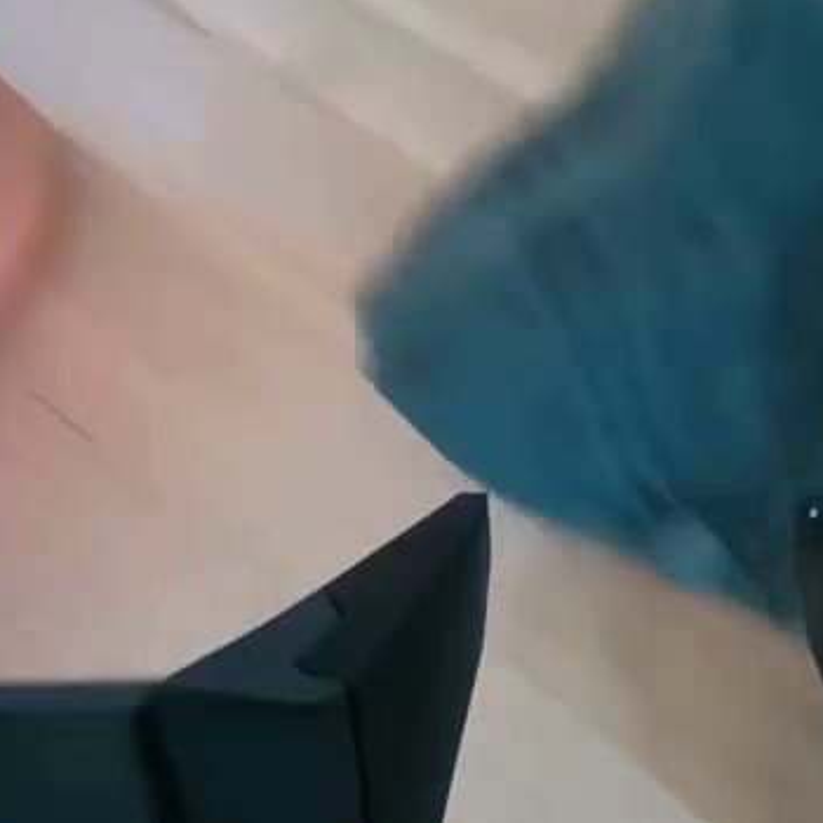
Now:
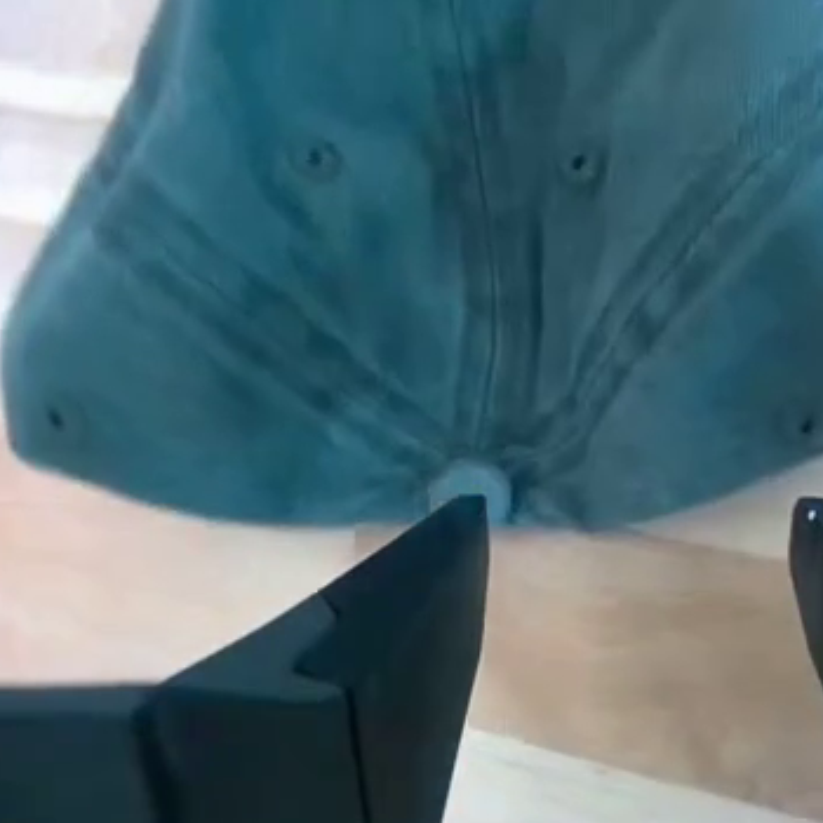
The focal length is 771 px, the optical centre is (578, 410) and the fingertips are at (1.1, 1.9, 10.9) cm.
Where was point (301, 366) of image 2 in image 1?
[614, 393]
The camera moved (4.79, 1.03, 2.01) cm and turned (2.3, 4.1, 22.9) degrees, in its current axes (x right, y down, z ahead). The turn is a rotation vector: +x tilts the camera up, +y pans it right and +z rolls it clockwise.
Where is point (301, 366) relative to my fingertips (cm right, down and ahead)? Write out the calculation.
In image 1: (614, 393)
Lens distortion: small
With the camera's turn undone = (614, 393) rotated by (-2.3, -4.1, -22.9) degrees = (557, 421)
Parallax in x = 557 - 301 = 256 px
Pixels from centre = 557 - 578 = -21 px
Depth = (focal length * move right - pixels from centre * move ahead) / parallax = (771 * 4.79 - (-21) * 2.01) / 256 = (3693.09 - (-42.21)) / 256 = 3735.3 / 256 = 14.6 cm
Right of the camera = (x - centre x) * depth / focal length = (301 - 578) * 14.6 / 771 = -5.2 cm
Down from the camera = (y - centre y) * depth / focal length = (366 - 410) * 14.6 / 771 = -0.8 cm
From the fingertips = (right, down, depth) - fingertips = (-5.2, -0.8, 14.6) - (1.1, 1.9, 10.9) = (-6.3, -2.7, 3.7) cm
Would closing now pinch that exact spot? no
